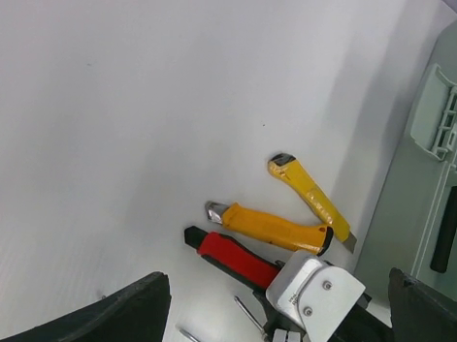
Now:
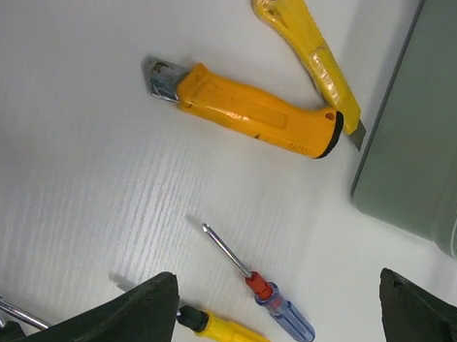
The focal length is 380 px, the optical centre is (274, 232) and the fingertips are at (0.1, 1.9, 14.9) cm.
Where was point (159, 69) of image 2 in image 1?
[213, 206]
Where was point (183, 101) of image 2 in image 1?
[224, 222]
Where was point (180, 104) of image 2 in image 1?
[223, 224]
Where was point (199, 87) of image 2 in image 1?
[234, 215]
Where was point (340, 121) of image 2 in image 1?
[330, 232]
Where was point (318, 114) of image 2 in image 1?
[313, 228]
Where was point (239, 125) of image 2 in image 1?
[258, 235]
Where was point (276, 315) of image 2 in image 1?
out of view
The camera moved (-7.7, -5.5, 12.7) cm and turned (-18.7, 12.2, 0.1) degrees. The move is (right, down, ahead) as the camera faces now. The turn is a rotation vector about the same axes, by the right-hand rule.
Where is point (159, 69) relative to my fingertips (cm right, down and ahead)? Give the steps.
Match in image 1: (213, 206)
Lens distortion: small
With the camera's turn undone = (213, 206) rotated by (18.7, -12.2, -0.1) degrees = (116, 67)
Disparity in x = 116 - 159 = -43 px
Pixels from centre = 116 - 274 = -158 px
Depth = (focal length · move right - pixels from centre · move ahead) / disparity = (380 · (-7.7) - (-158) · 12.7) / (-43) = (-2926 - (-2006.6)) / (-43) = -919.4 / (-43) = 21.4 cm
Right of the camera = (x - centre x) · depth / focal length = (159 - 274) · 21.4 / 380 = -6.5 cm
Down from the camera = (y - centre y) · depth / focal length = (69 - 232) · 21.4 / 380 = -9.2 cm
Offset = (right, down, depth) - fingertips = (-6.5, -9.2, 21.4) - (0.1, 1.9, 14.9) = (-6.6, -11.1, 6.5) cm
Would closing now pinch that exact spot? no
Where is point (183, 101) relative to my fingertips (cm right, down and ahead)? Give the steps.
Match in image 1: (224, 222)
Lens distortion: small
With the camera's turn undone = (224, 222) rotated by (18.7, -12.2, -0.1) degrees = (131, 88)
Disparity in x = 131 - 183 = -52 px
Pixels from centre = 131 - 274 = -143 px
Depth = (focal length · move right - pixels from centre · move ahead) / disparity = (380 · (-7.7) - (-143) · 12.7) / (-52) = (-2926 - (-1816.1)) / (-52) = -1109.9 / (-52) = 21.3 cm
Right of the camera = (x - centre x) · depth / focal length = (183 - 274) · 21.3 / 380 = -5.1 cm
Down from the camera = (y - centre y) · depth / focal length = (101 - 232) · 21.3 / 380 = -7.3 cm
Offset = (right, down, depth) - fingertips = (-5.1, -7.3, 21.3) - (0.1, 1.9, 14.9) = (-5.2, -9.2, 6.4) cm
Would closing now pinch that exact spot? no
